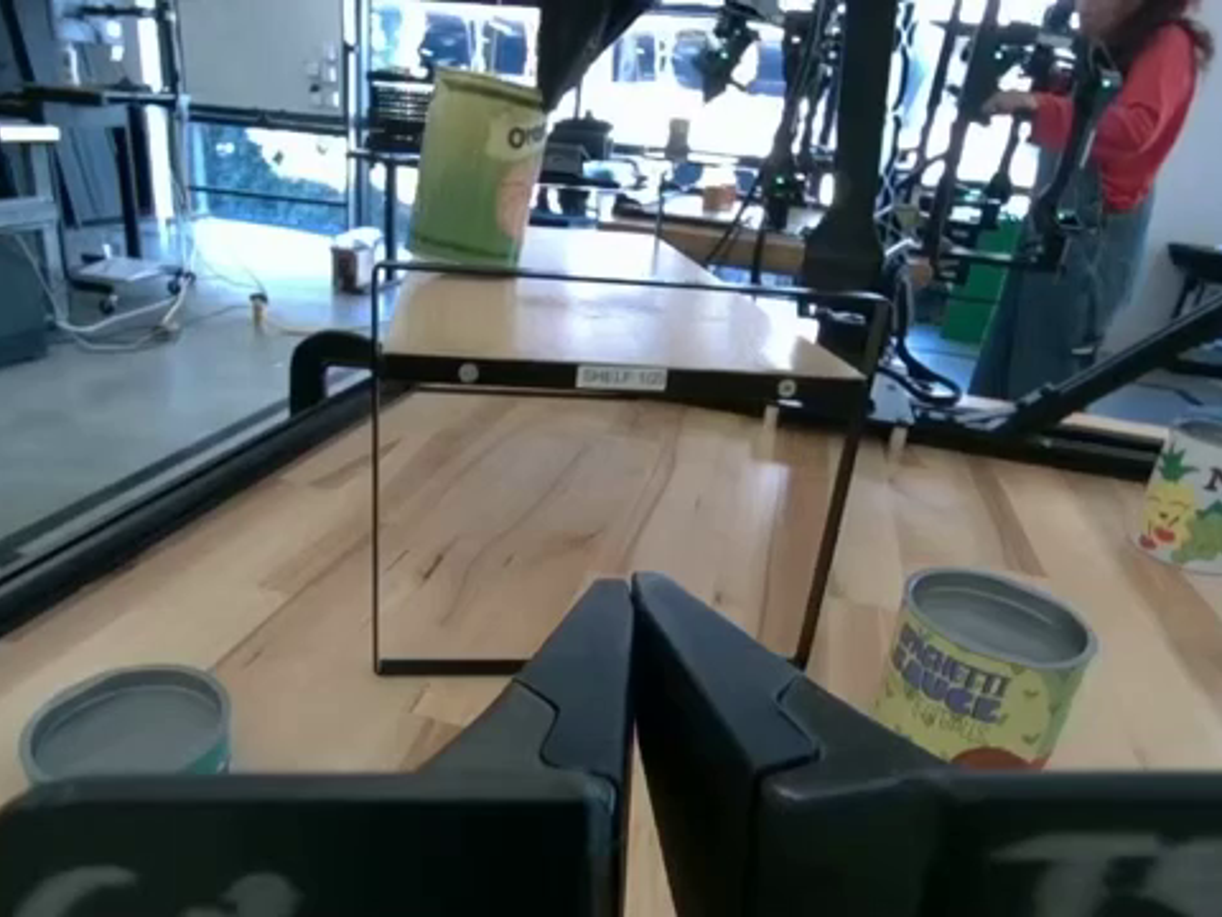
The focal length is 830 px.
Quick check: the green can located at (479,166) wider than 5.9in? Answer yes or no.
No.
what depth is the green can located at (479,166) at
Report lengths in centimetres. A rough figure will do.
It's about 43cm away.
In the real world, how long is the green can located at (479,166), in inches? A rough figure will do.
It's 4in long.
